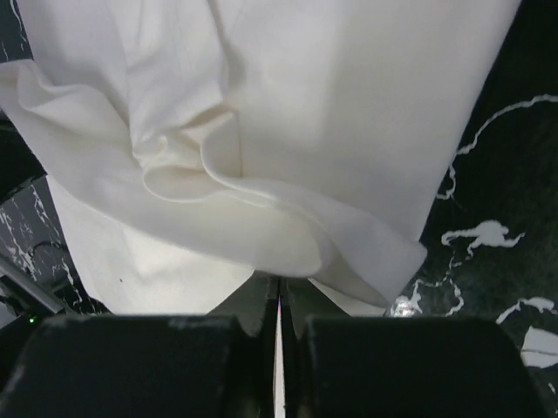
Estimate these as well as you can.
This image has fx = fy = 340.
Between the spot at pixel [425, 30] and the spot at pixel [323, 128], the greater distance from the camera belongs to the spot at pixel [323, 128].
The distance from the spot at pixel [287, 288] to the spot at pixel [305, 143] is 5.4 centimetres.
The real-world distance between the spot at pixel [323, 128] and the spot at pixel [472, 45] is approximately 4.9 centimetres.
The photo places the spot at pixel [305, 143] at a depth of 12.4 centimetres.
The depth of the spot at pixel [472, 45] is 9.1 centimetres.
In the depth comparison of the spot at pixel [287, 288] and the spot at pixel [44, 202], the closer one is the spot at pixel [287, 288].
The range from the camera to the spot at pixel [286, 36] is 11.0 centimetres.
